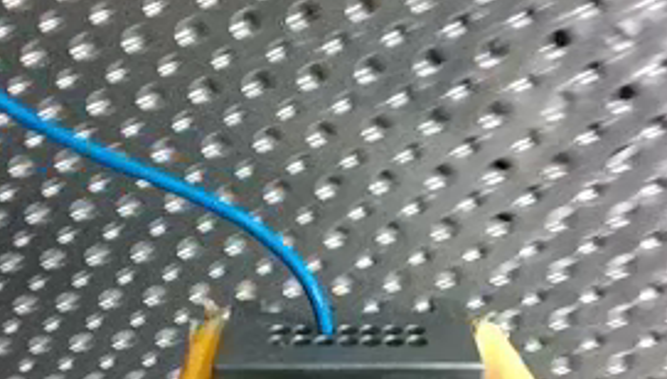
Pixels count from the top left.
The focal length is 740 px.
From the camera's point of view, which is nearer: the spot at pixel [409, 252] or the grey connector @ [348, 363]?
The grey connector @ [348, 363]
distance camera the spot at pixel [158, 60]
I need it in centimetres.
26.5 centimetres
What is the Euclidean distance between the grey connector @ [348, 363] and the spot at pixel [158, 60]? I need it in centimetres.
18.2 centimetres
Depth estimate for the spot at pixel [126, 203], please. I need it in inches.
11.5 inches
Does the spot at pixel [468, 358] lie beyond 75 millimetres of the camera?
Yes
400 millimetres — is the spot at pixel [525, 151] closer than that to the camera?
Yes
